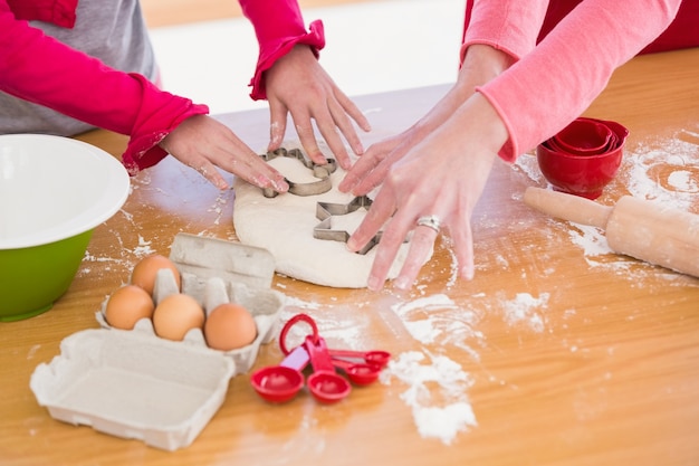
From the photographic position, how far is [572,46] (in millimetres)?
1137

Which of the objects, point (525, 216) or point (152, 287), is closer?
point (152, 287)

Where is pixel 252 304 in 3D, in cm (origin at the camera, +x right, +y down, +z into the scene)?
(-13, 9, 106)

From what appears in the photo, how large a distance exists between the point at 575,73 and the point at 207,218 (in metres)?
0.63

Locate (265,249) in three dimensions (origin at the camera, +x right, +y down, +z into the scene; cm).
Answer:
(-12, 2, 111)

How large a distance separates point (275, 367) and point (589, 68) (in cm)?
60

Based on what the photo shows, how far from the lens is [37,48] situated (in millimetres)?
1260

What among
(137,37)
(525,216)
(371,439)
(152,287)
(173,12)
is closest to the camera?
(371,439)

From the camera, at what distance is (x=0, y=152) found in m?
1.23

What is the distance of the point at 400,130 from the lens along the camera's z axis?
1601 millimetres

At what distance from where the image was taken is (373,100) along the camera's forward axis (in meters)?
1.74

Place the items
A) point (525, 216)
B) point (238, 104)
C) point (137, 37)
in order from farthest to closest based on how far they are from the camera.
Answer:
point (238, 104)
point (137, 37)
point (525, 216)

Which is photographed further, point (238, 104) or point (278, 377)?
point (238, 104)

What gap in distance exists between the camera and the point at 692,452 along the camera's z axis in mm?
874

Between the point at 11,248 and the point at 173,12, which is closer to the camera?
the point at 11,248

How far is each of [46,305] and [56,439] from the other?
0.27m

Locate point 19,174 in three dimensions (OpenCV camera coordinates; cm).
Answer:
(-50, -9, 124)

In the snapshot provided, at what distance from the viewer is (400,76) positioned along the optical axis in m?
3.80

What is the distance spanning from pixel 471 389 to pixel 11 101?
1054mm

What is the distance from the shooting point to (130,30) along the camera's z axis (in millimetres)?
1671

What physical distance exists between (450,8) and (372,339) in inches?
150

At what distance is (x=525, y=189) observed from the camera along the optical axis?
55.2 inches

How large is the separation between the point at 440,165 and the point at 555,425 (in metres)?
0.36
